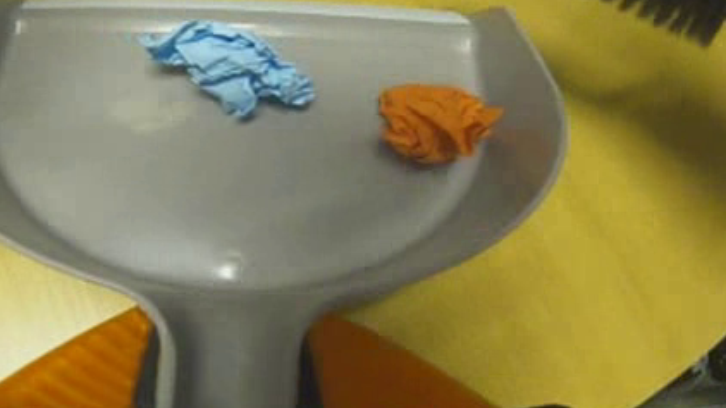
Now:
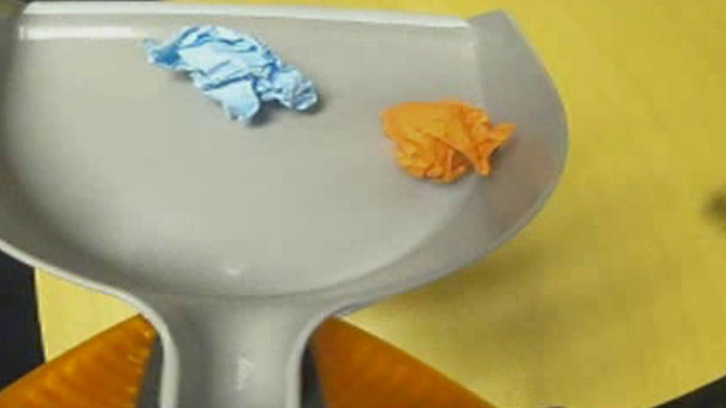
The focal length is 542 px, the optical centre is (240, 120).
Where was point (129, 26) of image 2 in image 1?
moved
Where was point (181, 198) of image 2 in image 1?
moved
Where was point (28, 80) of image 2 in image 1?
moved
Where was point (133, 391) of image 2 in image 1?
on the gripper
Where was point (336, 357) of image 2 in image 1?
on the gripper
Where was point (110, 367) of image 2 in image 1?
on the gripper
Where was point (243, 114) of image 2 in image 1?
moved
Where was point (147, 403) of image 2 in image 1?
on the gripper
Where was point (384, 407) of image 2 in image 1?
on the gripper
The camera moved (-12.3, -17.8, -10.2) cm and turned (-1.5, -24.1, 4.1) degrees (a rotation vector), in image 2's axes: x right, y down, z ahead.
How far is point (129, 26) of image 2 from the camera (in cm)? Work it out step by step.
Same point in image 1: it moved, so can't triangulate
Depth by eye ≈ 20.6 cm
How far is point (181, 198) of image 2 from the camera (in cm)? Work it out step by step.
Same point in image 1: it moved, so can't triangulate
Depth by eye ≈ 17.0 cm
